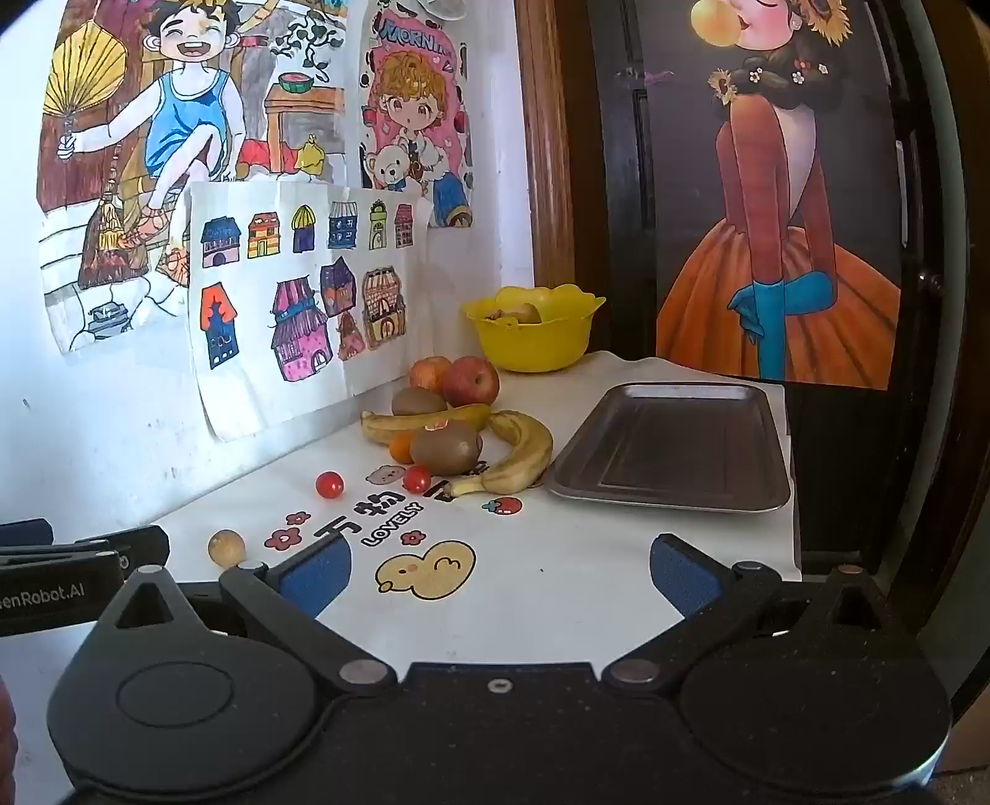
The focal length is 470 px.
<question>If the painted girl near 780,248 slid into the kiwi near 446,447, which way would the kiwi near 446,447 get knocked from the camera's view, left or right?</question>
<answer>left</answer>
<question>Approaching the painted girl near 780,248 to sweep it over to the kiwi near 446,447: come at it from the left or right, in camera terms?</question>
<answer>right</answer>
<question>To grab the tray near 674,452, should the gripper move toward the left or right side of the image?</question>
<answer>right</answer>
<question>To make the painted girl near 780,248 as far from the camera as the kiwi near 446,447, which way would the painted girl near 780,248 need to move, away from the camera or toward the camera?</question>
<answer>toward the camera</answer>
